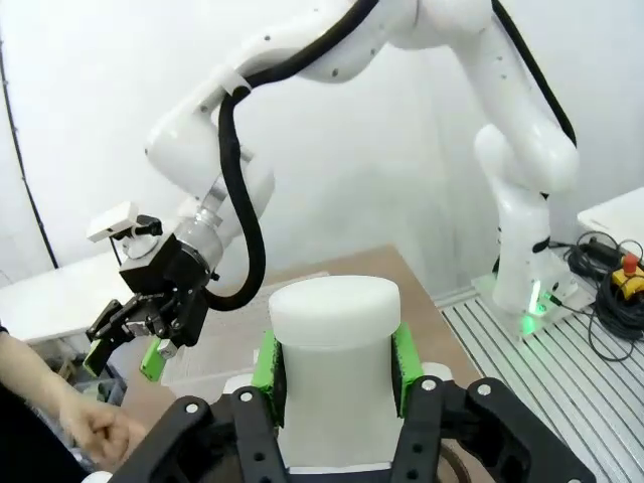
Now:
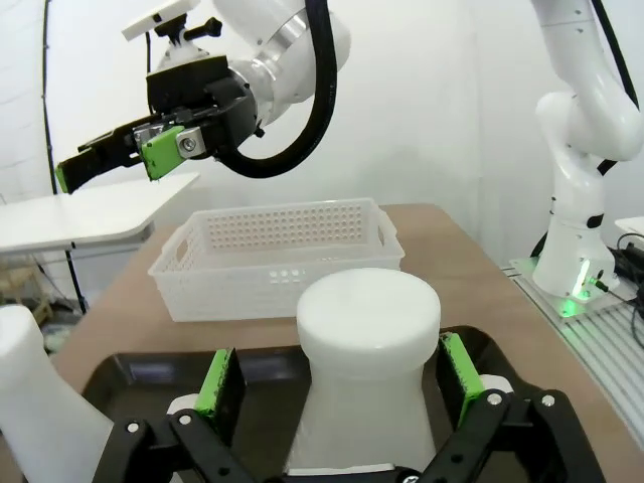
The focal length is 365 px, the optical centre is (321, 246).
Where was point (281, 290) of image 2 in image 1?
hidden
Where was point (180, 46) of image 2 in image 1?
[135, 240]
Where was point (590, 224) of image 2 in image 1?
[536, 250]
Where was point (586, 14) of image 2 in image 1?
[508, 59]
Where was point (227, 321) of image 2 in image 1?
hidden
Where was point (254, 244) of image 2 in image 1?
[237, 326]
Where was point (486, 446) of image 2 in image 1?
on the gripper
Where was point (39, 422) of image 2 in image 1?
out of view
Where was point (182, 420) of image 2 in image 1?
on the gripper
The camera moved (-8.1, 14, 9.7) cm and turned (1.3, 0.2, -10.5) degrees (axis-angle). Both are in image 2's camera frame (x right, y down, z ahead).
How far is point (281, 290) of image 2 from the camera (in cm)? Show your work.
In image 1: hidden, so can't triangulate
Estimated depth ≈ 38.8 cm
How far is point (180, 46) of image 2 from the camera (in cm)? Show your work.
In image 1: (135, 240)
Lens distortion: too large to triangulate
Estimated depth ≈ 27.2 cm
